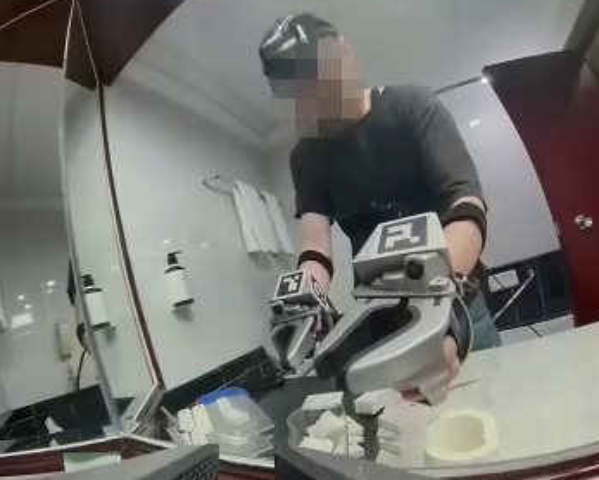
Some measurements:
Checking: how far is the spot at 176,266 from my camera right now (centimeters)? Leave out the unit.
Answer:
71.0
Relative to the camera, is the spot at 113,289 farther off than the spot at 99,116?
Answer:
No.
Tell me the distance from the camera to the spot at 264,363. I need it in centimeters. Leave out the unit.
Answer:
99.2
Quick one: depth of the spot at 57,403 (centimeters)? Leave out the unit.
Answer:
85.3
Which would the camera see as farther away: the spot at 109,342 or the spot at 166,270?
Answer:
spot at 166,270
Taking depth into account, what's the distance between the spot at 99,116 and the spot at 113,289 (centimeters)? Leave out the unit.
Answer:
61.8
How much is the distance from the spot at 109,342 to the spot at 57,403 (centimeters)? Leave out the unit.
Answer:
109.9
